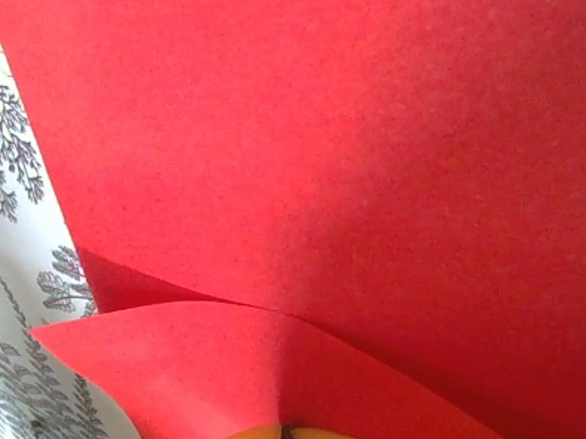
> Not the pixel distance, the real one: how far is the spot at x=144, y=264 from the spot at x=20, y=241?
4.2 cm.
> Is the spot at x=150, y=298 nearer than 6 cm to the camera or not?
No.
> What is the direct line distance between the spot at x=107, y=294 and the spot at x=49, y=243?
1.8 cm.
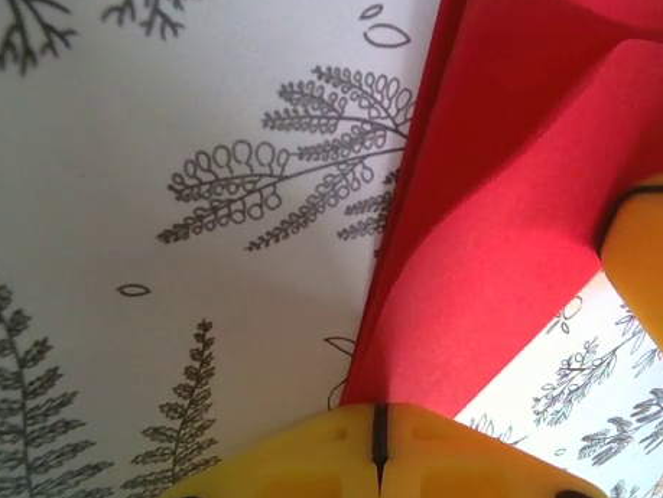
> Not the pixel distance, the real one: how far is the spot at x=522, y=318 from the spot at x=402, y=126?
4.9 cm.
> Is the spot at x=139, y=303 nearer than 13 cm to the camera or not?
Yes.
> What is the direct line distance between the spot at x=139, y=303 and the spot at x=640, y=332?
12.3 cm.
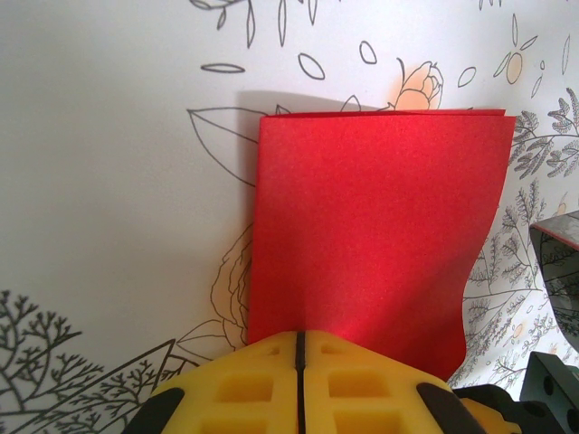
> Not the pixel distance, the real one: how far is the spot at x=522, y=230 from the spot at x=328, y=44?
13.2 cm.
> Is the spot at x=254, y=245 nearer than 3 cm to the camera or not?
No.
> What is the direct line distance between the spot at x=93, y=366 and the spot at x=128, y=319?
1.0 cm.
